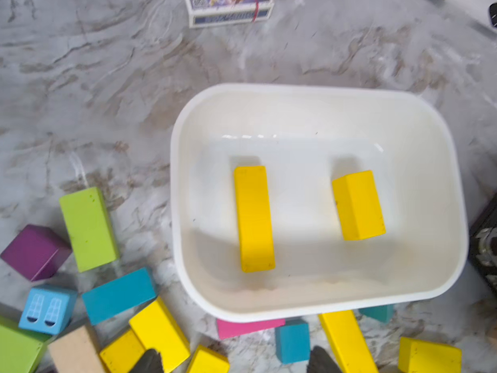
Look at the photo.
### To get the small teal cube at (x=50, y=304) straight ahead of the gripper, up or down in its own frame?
In the tool frame, pointing straight at the small teal cube at (x=50, y=304) requires the gripper to move down.

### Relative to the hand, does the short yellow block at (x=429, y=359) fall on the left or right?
My answer: right.

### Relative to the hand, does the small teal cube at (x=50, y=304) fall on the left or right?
My answer: left.

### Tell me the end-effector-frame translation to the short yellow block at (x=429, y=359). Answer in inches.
The gripper should go 7.4 in right, 6.0 in down and 4.3 in forward.

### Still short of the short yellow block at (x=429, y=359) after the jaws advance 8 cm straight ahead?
Yep.

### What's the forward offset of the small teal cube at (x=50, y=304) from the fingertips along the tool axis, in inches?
It's 3.5 in.

